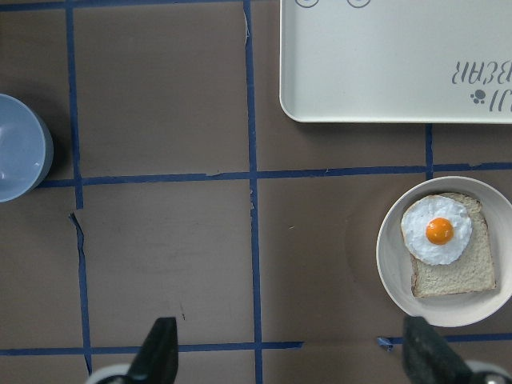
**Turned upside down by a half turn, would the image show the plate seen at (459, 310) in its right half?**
No

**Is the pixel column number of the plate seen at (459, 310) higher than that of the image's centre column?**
Yes

